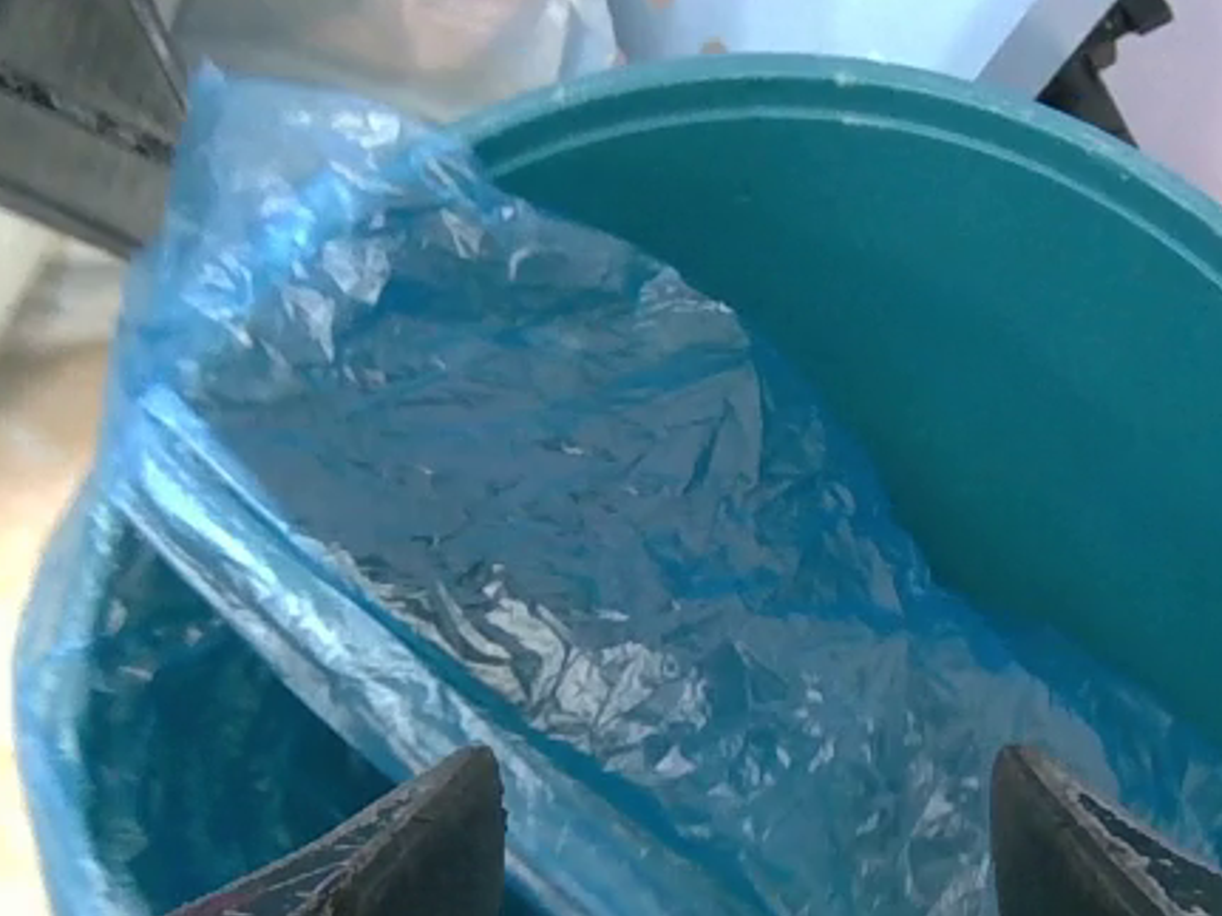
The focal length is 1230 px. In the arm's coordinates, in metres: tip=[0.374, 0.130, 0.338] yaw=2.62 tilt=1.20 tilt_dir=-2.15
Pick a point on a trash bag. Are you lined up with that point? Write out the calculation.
Trash bag: pixel (480, 469)
Spot straight below the gripper: (714, 817)
Offset right in the image ~ -0.038 m
Offset up in the image ~ 0.056 m
Image right, in the arm's axes = (cos(yaw), sin(yaw)) = (cos(2.62), sin(2.62)) = (-0.867, 0.498)
Image up, in the arm's axes = (-sin(yaw), cos(yaw)) = (-0.498, -0.867)
Move = offset right * image right + offset up * image up = -0.038 * (-0.867, 0.498) + 0.056 * (-0.498, -0.867) = (0.005, -0.067) m
Target = tip + move = (0.374, 0.130) + (0.005, -0.067) = (0.379, 0.063) m
Distance to move = sqrt(0.005**2 + (-0.067)**2) = 0.067 m
Lined up (within 0.02 m)? 0.067 >= 0.02, so no
